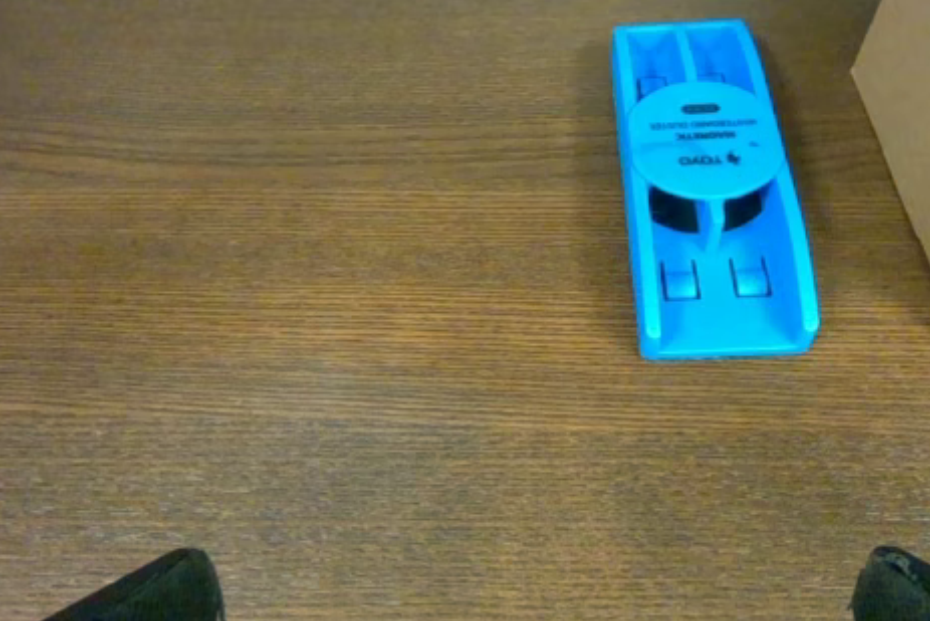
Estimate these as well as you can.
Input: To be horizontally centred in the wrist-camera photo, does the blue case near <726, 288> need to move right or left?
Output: left
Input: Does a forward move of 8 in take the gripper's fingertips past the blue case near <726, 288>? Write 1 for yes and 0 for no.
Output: 1
